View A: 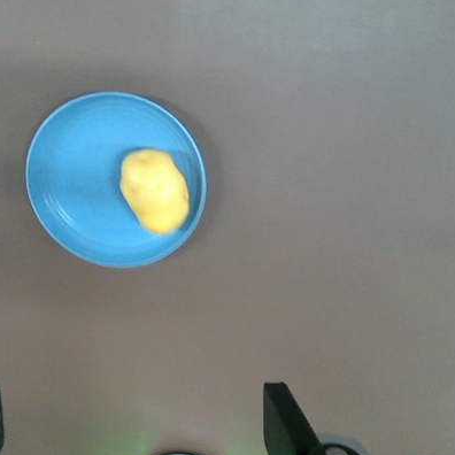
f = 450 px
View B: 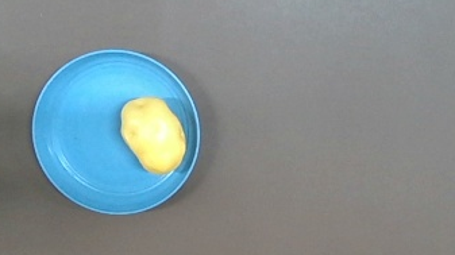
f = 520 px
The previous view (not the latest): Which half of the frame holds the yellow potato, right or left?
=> left
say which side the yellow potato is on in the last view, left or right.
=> left
